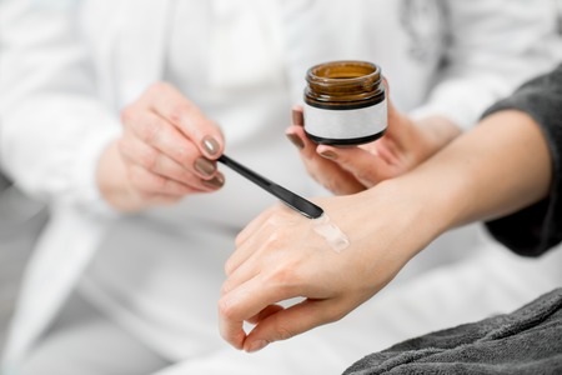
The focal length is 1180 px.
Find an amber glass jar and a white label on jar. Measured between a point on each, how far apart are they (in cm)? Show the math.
Amber glass jar: pixel (345, 103), depth ≈ 78.7 cm
White label on jar: pixel (345, 121), depth ≈ 79.6 cm
Offset in the image plane ≈ 1.2 cm
Depth offset = 79.6 − 78.7 = 0.9 cm
Total distance = √(offset in the image plane² + depth offset²) = √(1.2² + 0.9²) = 1.5 cm
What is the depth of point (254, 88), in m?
1.092
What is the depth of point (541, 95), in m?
0.929
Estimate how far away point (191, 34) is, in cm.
108.5
